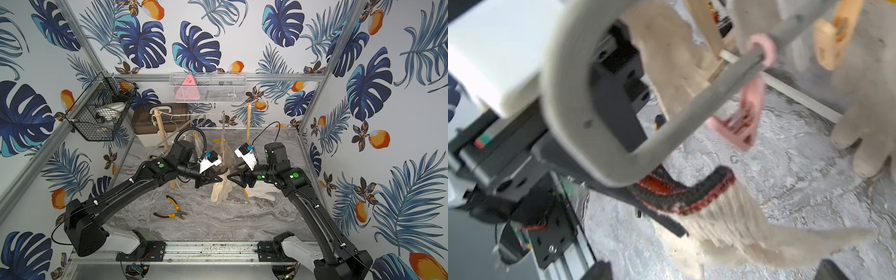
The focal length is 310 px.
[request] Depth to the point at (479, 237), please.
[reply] 65.8cm
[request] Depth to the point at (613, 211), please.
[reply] 53.4cm
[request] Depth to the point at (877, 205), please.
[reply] 34.1cm
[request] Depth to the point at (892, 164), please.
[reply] 34.6cm
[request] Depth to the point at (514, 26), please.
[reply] 10.3cm
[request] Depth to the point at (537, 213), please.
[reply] 58.1cm
